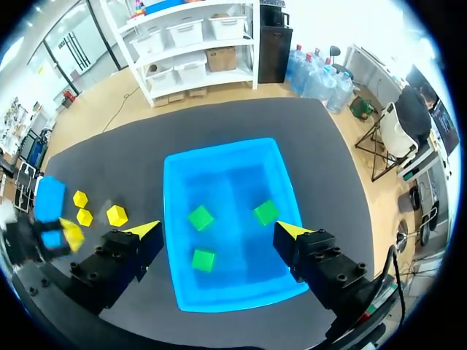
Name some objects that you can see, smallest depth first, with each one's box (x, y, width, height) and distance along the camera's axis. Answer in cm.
1. yellow block: [277, 221, 37, 19]; 8.7 cm
2. green cube: [192, 249, 23, 23]; 19.2 cm
3. green cube: [254, 200, 25, 26]; 20.9 cm
4. green cube: [188, 205, 26, 26]; 21.7 cm
5. yellow block: [107, 205, 21, 22]; 23.2 cm
6. blue plastic tray: [163, 139, 145, 174]; 26.9 cm
7. large water bottle: [326, 71, 27, 43]; 87.3 cm
8. large water bottle: [285, 44, 20, 38]; 107.7 cm
9. white storage bin: [174, 52, 33, 31]; 112.9 cm
10. white storage bin: [145, 63, 32, 26]; 116.1 cm
11. cardboard box: [206, 47, 30, 25]; 120.0 cm

